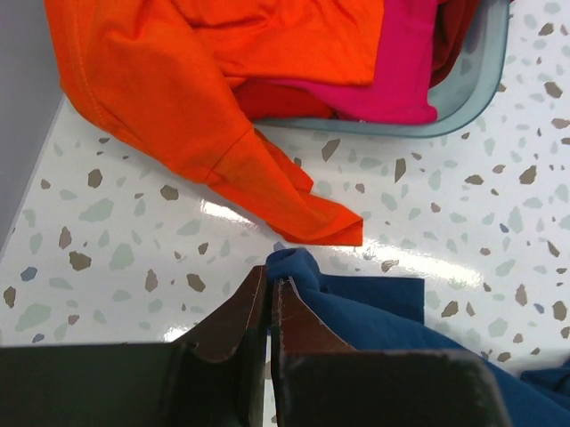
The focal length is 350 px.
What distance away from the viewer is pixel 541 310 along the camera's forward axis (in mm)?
339

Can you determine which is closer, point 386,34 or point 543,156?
point 386,34

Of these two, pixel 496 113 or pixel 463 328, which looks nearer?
pixel 463 328

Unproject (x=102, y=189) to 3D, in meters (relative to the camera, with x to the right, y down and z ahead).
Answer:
(-0.186, -0.027, 0.341)

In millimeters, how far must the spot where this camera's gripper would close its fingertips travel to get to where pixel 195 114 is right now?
151

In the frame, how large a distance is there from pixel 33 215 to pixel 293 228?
25.8 centimetres

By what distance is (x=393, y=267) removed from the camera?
340 millimetres

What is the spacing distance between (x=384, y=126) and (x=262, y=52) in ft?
0.38

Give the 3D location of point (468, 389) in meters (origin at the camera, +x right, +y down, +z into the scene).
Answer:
(0.016, 0.016, 0.031)

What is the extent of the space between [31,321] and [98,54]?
0.25 meters

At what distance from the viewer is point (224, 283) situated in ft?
1.09

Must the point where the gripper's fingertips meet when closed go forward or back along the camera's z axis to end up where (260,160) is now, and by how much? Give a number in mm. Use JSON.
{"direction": "forward", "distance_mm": 104}

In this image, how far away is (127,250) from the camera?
33.3 centimetres

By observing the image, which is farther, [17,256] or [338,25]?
[17,256]

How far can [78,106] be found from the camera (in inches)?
10.60

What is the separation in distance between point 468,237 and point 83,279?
1.242 feet

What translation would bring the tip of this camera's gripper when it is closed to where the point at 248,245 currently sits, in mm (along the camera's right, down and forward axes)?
(-33, 4, 190)

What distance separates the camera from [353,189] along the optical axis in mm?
349

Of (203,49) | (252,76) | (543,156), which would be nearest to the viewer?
(203,49)

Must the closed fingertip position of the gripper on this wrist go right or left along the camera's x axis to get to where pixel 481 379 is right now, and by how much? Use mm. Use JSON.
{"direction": "right", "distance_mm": 26}

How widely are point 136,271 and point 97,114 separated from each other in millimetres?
147

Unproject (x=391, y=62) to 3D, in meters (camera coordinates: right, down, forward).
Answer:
(0.091, -0.139, 0.313)

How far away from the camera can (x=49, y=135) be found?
0.34m

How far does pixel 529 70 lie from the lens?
37.3 cm

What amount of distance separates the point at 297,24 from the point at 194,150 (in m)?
0.14

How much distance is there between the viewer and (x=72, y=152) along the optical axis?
1.130ft

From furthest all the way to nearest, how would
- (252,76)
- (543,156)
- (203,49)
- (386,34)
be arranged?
(543,156) > (386,34) > (252,76) > (203,49)
